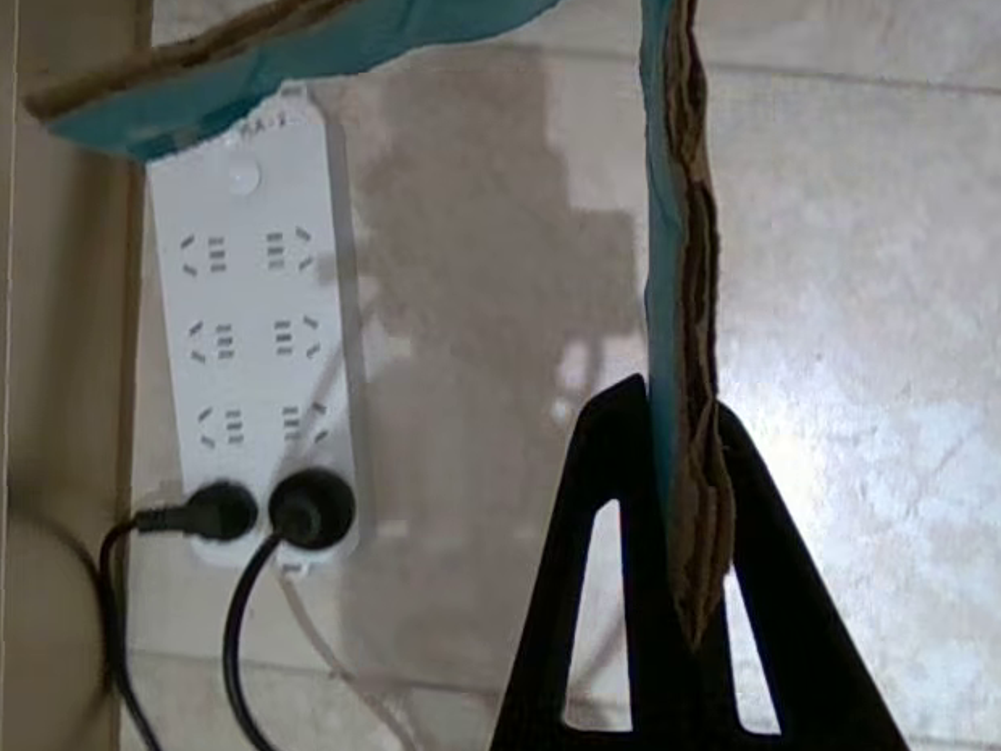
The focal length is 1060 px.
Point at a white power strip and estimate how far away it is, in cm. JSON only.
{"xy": [252, 259], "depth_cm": 49.8}
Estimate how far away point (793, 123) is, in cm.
50.7
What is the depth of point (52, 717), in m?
0.508
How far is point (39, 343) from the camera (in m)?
0.459
